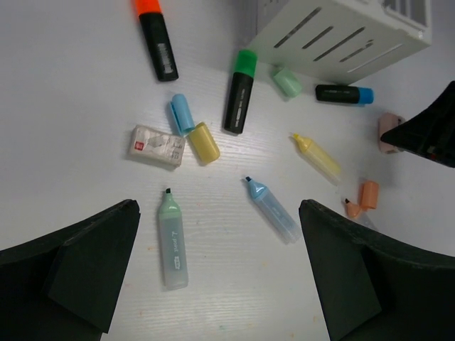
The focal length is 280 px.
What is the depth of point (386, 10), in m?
0.286
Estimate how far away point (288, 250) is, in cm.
35.6
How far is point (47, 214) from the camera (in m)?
0.251
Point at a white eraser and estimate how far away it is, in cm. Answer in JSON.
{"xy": [152, 143], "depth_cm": 28.4}
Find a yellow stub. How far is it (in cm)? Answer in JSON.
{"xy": [201, 138], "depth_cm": 30.5}
